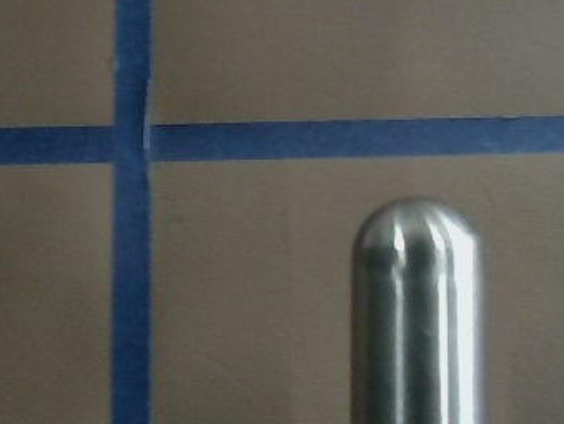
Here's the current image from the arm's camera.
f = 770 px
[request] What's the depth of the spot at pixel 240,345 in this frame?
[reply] 19.9 centimetres.
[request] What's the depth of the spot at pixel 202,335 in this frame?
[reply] 20.0 centimetres.
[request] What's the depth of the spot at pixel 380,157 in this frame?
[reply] 19.8 centimetres.
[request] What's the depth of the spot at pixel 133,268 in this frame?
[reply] 20.2 centimetres.
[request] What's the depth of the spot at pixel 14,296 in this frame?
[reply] 20.5 centimetres.
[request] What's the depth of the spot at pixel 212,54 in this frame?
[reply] 20.4 centimetres.
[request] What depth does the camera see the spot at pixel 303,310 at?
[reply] 19.8 centimetres.
